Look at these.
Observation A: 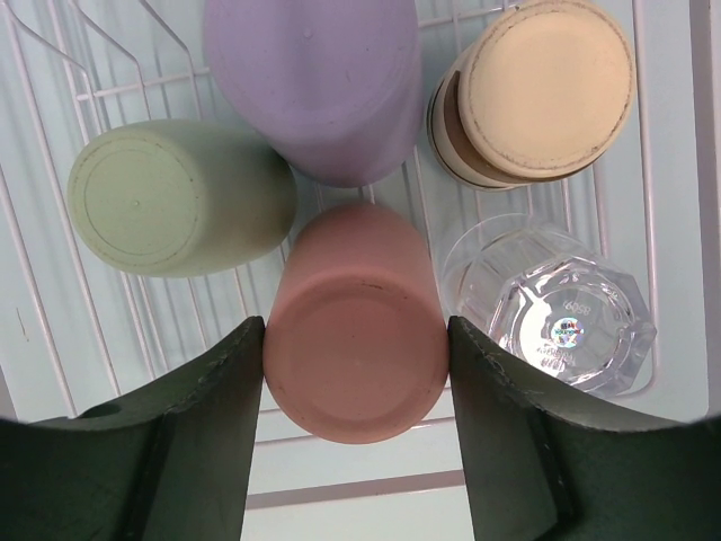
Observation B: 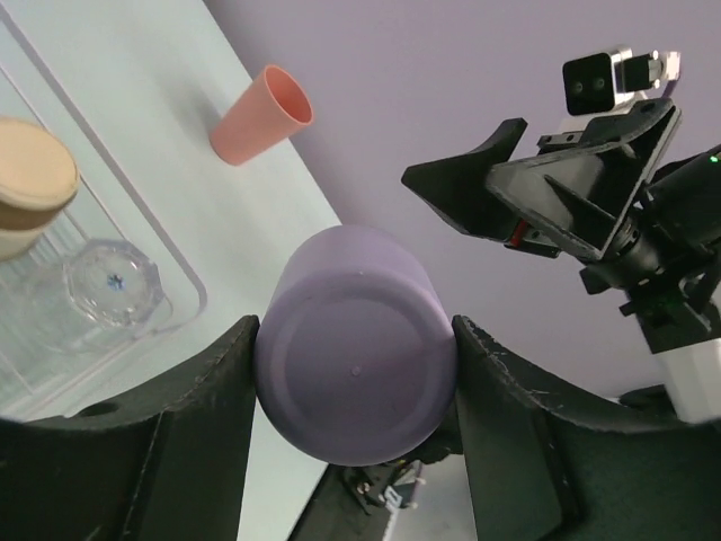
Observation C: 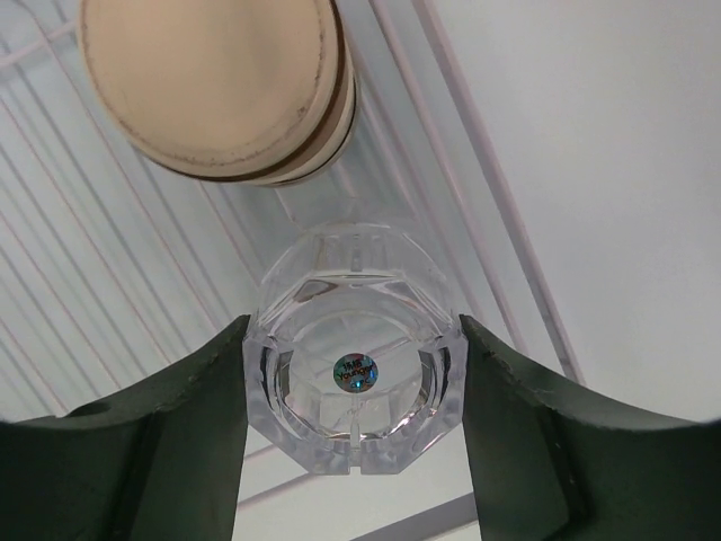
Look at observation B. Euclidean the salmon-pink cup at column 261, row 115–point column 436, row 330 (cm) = 49.8
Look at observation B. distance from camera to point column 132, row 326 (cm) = 30.1
